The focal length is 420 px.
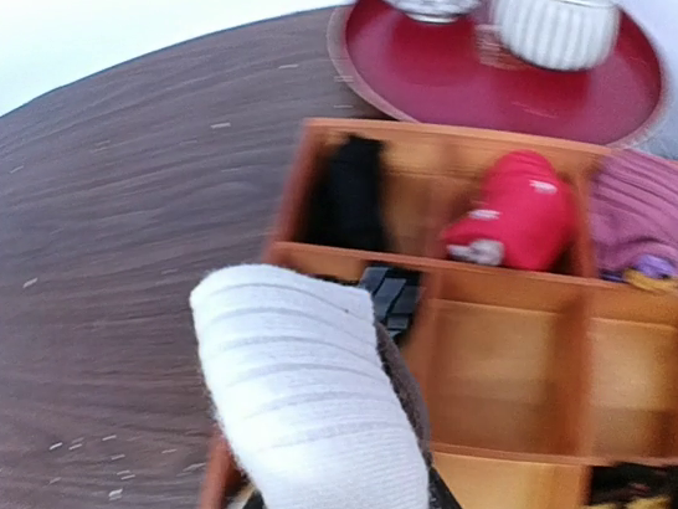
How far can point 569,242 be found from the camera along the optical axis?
0.727 ft

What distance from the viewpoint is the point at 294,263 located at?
0.23m

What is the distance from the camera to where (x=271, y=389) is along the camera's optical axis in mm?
69

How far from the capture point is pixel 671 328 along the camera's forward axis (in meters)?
0.20

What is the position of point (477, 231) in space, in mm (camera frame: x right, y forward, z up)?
(65, 192, 11)

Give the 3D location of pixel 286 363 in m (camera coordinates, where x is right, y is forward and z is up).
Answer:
(-0.009, 0.073, -0.019)

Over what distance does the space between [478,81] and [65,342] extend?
1.292 feet

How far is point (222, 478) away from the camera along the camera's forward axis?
0.17 metres

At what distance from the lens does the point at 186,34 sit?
0.43 metres

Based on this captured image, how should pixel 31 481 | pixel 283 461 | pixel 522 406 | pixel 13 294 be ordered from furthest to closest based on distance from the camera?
pixel 13 294
pixel 31 481
pixel 522 406
pixel 283 461

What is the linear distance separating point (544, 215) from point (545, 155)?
51mm

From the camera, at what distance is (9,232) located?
1.125 ft

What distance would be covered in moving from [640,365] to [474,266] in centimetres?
12.7

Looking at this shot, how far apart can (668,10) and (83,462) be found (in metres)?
0.60

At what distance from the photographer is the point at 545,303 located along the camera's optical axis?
0.696 feet

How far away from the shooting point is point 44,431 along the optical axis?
0.806 ft

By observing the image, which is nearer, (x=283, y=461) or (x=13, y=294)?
(x=283, y=461)

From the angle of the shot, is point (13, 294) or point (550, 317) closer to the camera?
point (550, 317)

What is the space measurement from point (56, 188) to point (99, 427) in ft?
0.81

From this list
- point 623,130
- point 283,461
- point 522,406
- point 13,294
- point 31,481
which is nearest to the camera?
point 283,461

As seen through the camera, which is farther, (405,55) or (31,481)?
(405,55)

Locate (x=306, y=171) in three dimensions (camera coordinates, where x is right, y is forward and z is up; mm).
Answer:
(-19, 244, 48)

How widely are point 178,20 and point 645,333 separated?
1.756 feet
